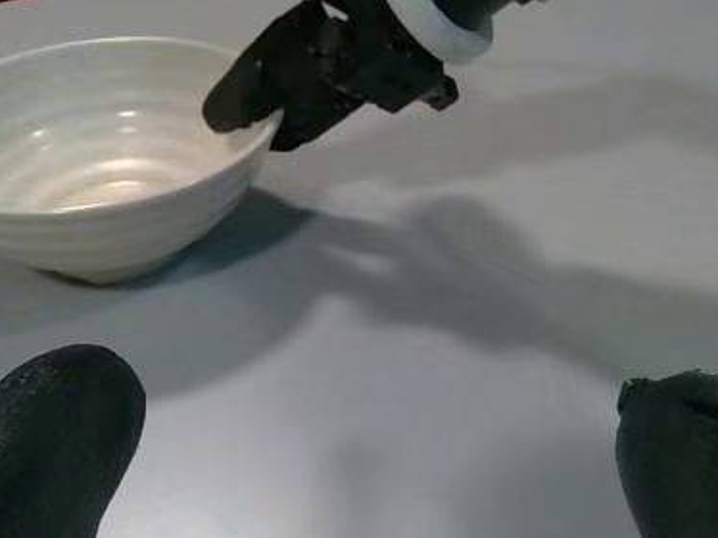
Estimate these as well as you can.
Who's farther from the camera here, the surface at (x=100, y=456) or the surface at (x=177, y=489)?
The surface at (x=177, y=489).
Measure the surface at (x=676, y=531) to the surface at (x=114, y=323), straight line.
9.9 inches.
Which is further into the scene, the surface at (x=676, y=531) or the surface at (x=239, y=406)?
The surface at (x=239, y=406).
